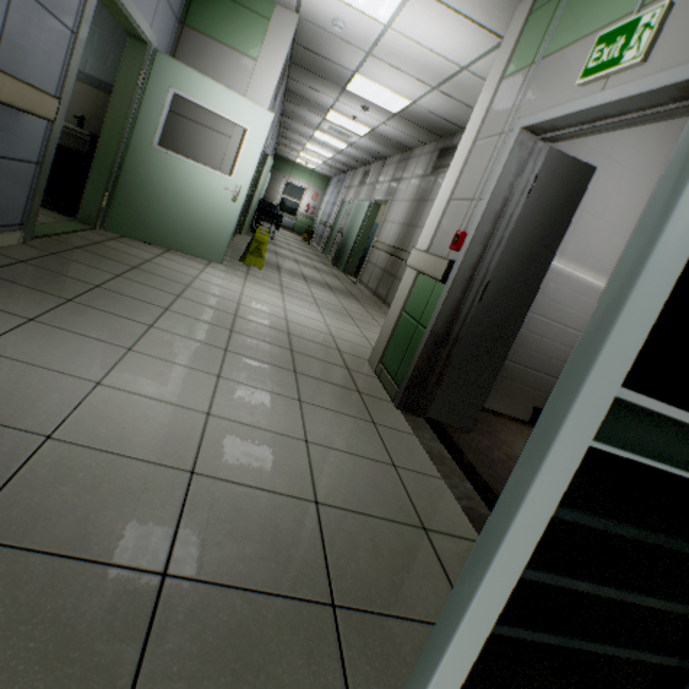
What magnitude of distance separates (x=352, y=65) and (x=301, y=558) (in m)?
6.91

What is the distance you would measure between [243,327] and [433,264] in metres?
1.63

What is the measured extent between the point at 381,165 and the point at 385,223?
3.24 m

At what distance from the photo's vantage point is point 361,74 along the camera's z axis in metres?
6.76

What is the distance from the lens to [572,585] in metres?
0.97

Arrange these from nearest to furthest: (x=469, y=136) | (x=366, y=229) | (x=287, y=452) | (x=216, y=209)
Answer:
(x=287, y=452), (x=469, y=136), (x=216, y=209), (x=366, y=229)

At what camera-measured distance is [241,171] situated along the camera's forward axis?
5802 mm

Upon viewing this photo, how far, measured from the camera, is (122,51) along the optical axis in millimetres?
5437

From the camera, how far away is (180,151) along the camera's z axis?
5.90m

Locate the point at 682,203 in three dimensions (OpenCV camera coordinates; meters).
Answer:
(0.56, -0.23, 0.74)

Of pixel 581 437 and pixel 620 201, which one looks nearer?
pixel 581 437

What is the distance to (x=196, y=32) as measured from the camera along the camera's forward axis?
5532mm

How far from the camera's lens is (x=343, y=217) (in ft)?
51.5

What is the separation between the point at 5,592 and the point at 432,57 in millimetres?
5987

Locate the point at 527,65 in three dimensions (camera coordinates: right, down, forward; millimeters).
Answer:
(1315, -2001, 3190)

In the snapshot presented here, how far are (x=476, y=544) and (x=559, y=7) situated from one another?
3.60 m

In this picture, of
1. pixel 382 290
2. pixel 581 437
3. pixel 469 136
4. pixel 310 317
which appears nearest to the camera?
pixel 581 437

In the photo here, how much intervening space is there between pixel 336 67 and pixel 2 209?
5391mm

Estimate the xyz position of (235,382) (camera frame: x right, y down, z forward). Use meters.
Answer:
(-0.63, 0.22, 2.72)

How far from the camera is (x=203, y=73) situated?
5673mm

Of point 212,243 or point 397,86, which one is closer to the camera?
point 212,243

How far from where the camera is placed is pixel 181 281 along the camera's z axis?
14.9 ft
